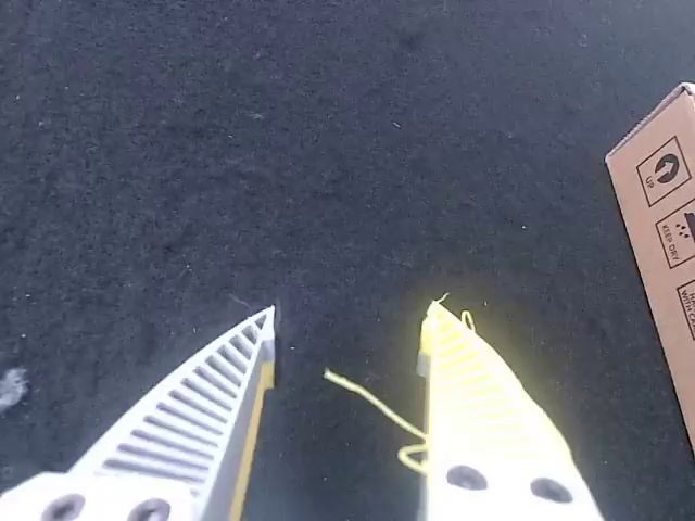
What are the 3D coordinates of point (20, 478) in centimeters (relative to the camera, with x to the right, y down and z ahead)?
(-9.1, 6.5, 14.2)

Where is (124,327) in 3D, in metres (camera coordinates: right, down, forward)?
(-0.072, 0.025, 0.169)

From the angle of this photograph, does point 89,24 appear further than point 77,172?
Yes

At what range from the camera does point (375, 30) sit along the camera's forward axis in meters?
0.264

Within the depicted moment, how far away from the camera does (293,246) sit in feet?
0.643

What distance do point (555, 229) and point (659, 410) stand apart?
0.084 meters

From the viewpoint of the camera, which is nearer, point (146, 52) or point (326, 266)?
point (326, 266)

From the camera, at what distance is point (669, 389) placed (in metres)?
0.201

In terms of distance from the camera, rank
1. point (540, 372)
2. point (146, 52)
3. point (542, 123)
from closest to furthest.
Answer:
point (540, 372)
point (146, 52)
point (542, 123)

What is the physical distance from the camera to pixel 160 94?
0.217m

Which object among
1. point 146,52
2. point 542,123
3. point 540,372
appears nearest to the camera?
point 540,372

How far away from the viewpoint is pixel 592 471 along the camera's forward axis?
0.178m

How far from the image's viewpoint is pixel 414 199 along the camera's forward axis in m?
0.218

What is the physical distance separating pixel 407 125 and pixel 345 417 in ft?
0.457

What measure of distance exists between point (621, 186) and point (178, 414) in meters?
0.229

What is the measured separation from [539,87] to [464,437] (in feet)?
0.770

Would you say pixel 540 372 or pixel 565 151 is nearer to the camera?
pixel 540 372

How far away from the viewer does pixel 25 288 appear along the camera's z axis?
0.552ft

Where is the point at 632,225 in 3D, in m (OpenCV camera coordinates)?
(0.137, -0.013, 0.228)

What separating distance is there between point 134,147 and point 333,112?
0.294 ft

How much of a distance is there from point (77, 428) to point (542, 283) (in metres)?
0.182

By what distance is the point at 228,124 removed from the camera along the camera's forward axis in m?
0.217

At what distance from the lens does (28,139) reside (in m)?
0.194
